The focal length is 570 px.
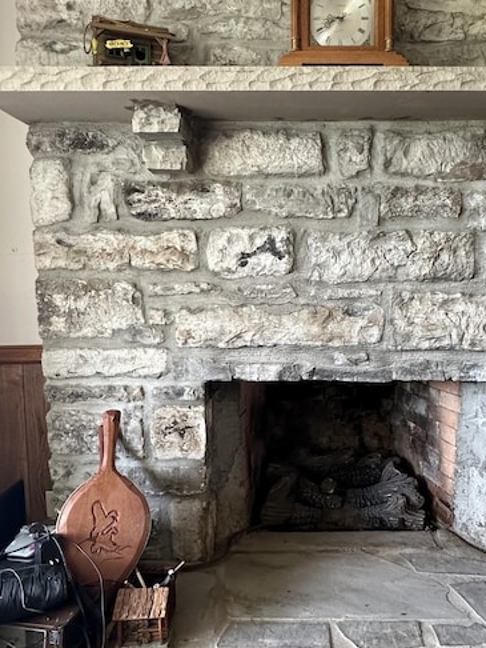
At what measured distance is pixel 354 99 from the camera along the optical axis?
1.41 metres

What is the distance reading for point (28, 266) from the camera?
2.05m

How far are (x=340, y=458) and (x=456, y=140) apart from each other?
50.5 inches

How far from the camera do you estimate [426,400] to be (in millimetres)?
2061

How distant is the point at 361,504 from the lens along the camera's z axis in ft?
6.84

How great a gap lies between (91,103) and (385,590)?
155 cm

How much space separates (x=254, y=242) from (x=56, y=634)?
1.07 m

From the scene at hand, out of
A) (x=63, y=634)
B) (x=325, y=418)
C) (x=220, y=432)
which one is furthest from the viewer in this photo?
(x=325, y=418)

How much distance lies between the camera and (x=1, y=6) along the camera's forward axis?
1957 mm

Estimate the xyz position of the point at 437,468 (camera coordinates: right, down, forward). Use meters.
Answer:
(0.71, 0.52, 1.99)

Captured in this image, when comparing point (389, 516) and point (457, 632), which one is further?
point (389, 516)

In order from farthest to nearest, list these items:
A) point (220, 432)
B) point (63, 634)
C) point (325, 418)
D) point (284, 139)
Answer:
point (325, 418), point (220, 432), point (284, 139), point (63, 634)

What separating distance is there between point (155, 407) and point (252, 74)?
37.1 inches

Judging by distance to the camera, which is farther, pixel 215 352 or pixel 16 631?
pixel 215 352

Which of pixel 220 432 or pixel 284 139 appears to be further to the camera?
pixel 220 432

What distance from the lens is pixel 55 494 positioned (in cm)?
175

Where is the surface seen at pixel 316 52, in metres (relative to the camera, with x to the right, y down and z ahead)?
(0.19, -0.68, 1.42)

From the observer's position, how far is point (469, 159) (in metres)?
1.54

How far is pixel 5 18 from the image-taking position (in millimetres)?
1961

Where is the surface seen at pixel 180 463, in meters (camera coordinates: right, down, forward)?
(-0.18, 0.41, 1.71)

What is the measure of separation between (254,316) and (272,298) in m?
0.07

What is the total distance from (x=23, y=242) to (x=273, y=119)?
3.22 feet

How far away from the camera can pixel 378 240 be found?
158 cm
